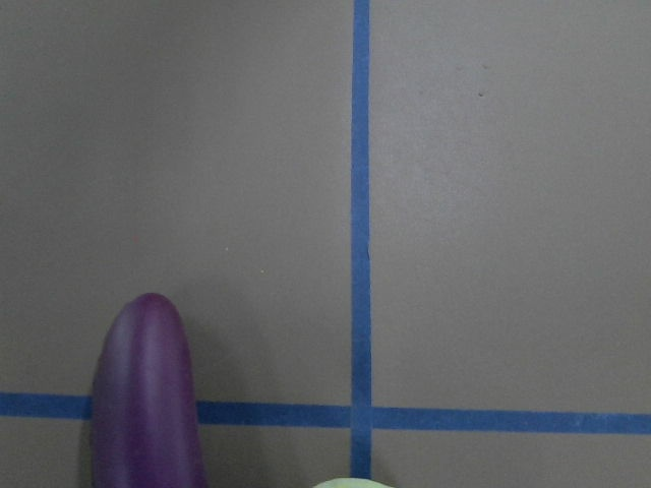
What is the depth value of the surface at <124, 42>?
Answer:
Roughly 268 mm.
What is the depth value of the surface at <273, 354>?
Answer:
Roughly 227 mm.
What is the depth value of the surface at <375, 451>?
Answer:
Roughly 219 mm.
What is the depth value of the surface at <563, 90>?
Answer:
Roughly 293 mm.
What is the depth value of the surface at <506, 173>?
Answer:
Roughly 271 mm.
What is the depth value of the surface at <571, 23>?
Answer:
Roughly 311 mm.
